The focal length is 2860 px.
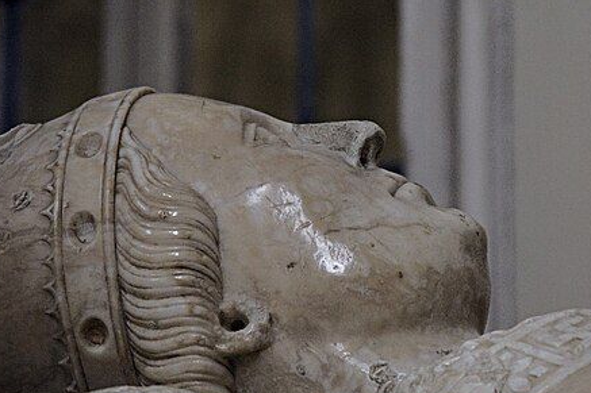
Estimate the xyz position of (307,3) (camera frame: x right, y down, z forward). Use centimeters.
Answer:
(4, -56, 824)

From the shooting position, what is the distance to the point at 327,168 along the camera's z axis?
410 cm

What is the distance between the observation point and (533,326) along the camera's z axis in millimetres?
3839

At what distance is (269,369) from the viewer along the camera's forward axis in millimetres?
3942

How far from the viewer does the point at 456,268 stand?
4038mm

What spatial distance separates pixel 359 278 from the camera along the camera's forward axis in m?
3.94

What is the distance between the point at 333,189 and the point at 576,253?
264 centimetres

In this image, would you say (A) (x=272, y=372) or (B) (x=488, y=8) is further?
(B) (x=488, y=8)

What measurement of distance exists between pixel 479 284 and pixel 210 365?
0.46 meters

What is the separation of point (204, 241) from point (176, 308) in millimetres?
114

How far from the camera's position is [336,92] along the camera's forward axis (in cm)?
1192

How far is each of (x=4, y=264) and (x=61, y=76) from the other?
8.86m

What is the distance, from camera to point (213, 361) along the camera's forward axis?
3.91 metres

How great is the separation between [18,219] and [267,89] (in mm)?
8388

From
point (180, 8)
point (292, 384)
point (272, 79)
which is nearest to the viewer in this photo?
point (292, 384)

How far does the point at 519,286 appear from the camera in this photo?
6674 millimetres

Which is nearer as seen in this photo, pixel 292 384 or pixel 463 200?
pixel 292 384

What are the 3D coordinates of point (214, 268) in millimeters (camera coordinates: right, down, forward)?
(-113, 99, 3973)

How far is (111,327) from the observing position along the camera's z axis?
3.92 meters

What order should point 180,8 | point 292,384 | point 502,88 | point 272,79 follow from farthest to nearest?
point 272,79 → point 180,8 → point 502,88 → point 292,384

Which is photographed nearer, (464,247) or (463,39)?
(464,247)

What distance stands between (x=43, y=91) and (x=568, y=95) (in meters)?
6.18

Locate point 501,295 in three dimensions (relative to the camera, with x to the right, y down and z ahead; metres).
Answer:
(0.48, 0.23, 6.71)
